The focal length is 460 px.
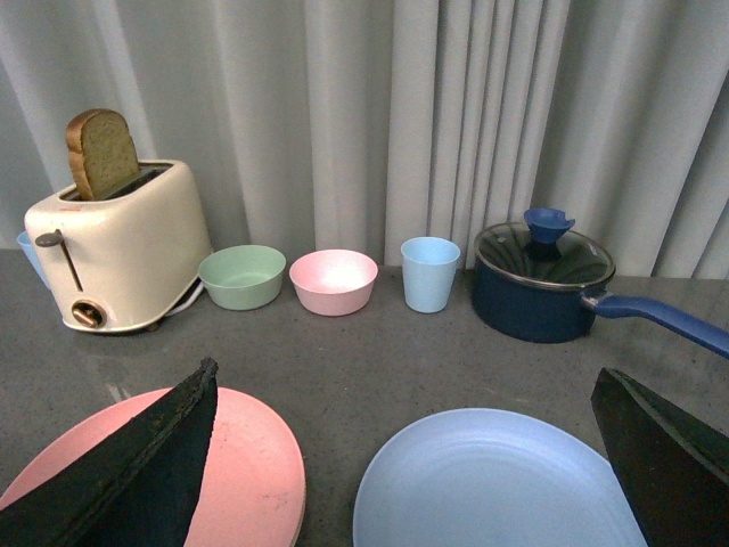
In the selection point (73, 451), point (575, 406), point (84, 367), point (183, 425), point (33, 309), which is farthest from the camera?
point (33, 309)

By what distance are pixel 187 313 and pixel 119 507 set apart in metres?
0.574

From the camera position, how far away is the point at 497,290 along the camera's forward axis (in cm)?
54.3

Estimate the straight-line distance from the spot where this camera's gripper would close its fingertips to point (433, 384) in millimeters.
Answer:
405

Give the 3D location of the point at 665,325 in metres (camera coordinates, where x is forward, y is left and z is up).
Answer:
(0.440, -0.294, -0.045)

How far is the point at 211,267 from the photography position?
64.7cm

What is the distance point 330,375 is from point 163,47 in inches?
19.01

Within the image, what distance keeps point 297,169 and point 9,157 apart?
1.495 ft

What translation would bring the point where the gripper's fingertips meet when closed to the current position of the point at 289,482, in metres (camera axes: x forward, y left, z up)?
(0.262, 0.068, -0.141)

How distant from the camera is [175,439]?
79 millimetres

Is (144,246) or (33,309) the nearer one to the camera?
(144,246)

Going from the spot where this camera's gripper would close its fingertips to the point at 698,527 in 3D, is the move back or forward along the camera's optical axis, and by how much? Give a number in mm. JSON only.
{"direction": "back", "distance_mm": 27}

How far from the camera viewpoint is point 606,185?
63.4 cm

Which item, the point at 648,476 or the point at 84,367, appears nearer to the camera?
the point at 648,476

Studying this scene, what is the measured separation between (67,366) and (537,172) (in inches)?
25.41

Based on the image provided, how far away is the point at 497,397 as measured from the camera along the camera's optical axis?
1.552 ft

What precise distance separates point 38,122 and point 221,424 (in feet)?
1.714

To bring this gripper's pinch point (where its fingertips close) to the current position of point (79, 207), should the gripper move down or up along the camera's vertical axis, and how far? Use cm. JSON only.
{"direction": "up", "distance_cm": 10.0}

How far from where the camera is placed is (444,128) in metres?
0.596

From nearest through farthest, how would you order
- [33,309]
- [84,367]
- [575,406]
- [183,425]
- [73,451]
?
1. [183,425]
2. [73,451]
3. [575,406]
4. [84,367]
5. [33,309]

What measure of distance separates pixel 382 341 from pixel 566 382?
8.33 inches

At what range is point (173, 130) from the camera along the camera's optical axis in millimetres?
650

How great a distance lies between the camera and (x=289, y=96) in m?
0.618

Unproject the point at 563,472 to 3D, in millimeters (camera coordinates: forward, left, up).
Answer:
(383, -169, -164)

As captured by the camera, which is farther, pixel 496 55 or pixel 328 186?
pixel 328 186

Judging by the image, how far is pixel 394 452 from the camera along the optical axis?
0.387 m

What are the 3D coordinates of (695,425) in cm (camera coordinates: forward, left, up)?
(7.9, -5.8, -2.6)
